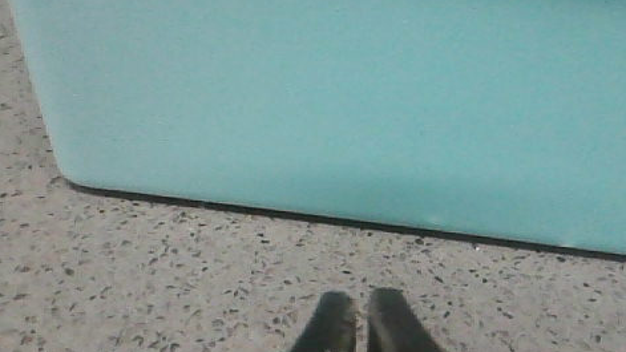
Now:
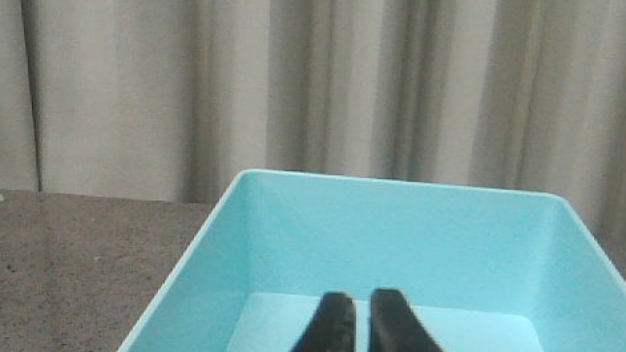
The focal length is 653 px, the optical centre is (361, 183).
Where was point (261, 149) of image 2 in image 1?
out of view
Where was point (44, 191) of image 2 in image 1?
out of view
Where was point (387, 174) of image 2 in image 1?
out of view
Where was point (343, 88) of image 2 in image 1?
out of view
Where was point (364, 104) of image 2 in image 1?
out of view
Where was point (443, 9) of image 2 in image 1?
out of view
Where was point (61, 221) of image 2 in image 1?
out of view
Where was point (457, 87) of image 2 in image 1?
out of view
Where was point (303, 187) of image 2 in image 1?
out of view
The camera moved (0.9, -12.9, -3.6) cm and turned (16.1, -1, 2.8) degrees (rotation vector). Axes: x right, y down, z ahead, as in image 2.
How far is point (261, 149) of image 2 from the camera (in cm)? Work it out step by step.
Same point in image 1: out of view, so can't triangulate
Depth ≈ 67.2 cm
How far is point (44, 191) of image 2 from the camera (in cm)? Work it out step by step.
Same point in image 1: out of view, so can't triangulate
Depth ≈ 69.6 cm
